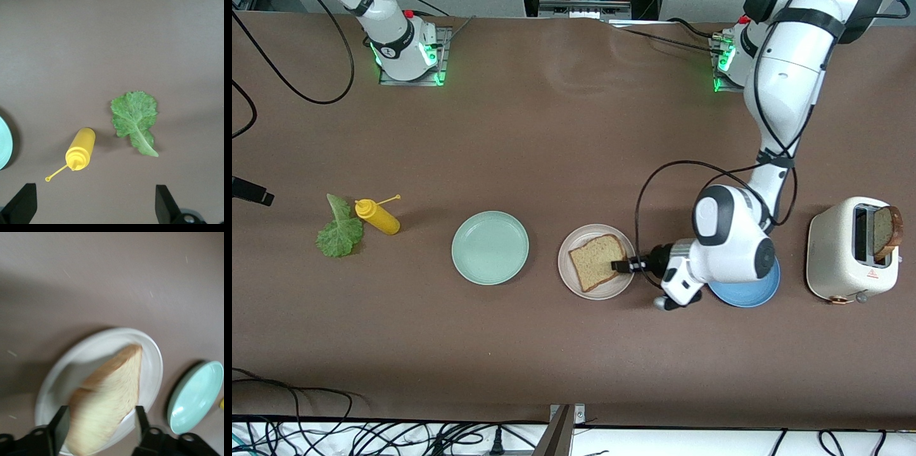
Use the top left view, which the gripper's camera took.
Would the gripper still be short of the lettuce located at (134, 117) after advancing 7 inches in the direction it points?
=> Yep
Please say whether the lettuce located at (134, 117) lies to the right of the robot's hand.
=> Yep
